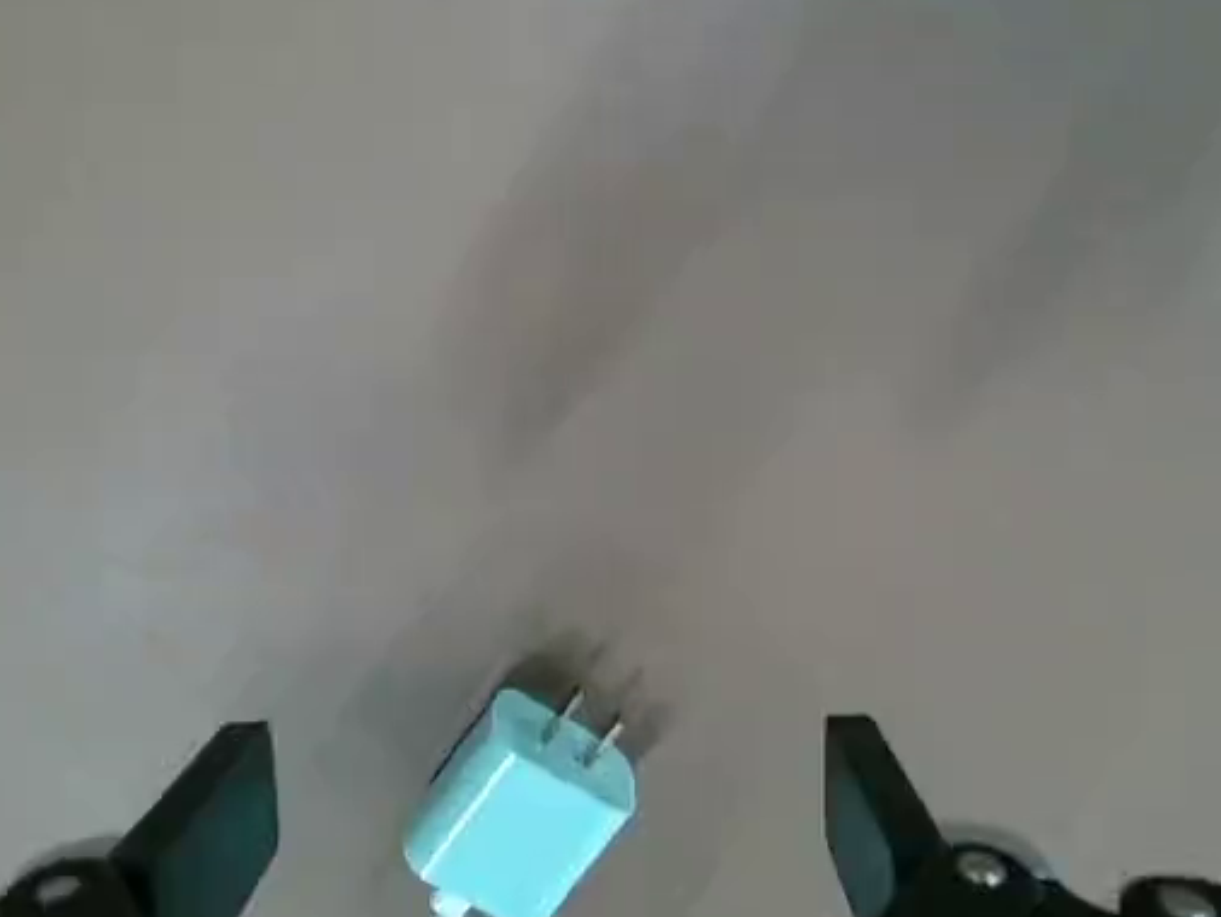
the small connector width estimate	2 inches
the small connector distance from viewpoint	9 inches
